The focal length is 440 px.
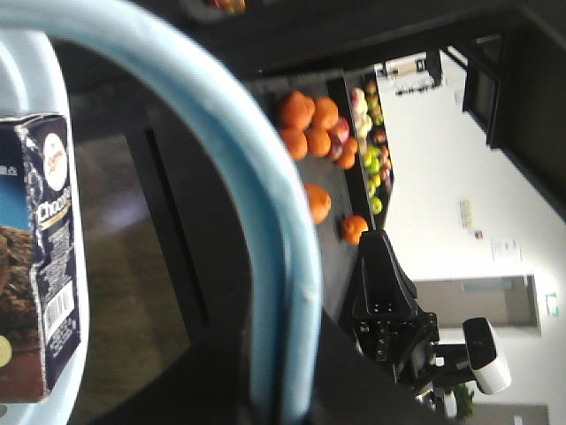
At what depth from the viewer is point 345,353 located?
81 mm

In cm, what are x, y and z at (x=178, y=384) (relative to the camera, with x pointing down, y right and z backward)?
(2.9, -1.4, -6.7)

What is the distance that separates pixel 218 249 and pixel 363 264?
0.397 meters

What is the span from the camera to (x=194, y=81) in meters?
0.068

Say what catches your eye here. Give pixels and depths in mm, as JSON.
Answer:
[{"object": "handle", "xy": [266, 196], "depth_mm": 73}]

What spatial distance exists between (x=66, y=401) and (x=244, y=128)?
0.207m

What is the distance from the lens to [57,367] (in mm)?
212

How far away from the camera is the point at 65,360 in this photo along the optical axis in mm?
219

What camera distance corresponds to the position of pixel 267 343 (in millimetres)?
76

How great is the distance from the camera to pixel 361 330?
1.303 feet

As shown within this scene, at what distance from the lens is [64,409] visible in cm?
21.2

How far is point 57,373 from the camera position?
0.212 m

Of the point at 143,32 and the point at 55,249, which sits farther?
the point at 55,249

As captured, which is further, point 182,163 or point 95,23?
point 182,163

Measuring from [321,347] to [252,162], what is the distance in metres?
0.039

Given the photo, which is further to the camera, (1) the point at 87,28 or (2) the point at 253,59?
(2) the point at 253,59

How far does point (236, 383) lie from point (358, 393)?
19 mm

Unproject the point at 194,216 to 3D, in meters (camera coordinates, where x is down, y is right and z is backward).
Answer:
(0.040, -0.134, -0.747)
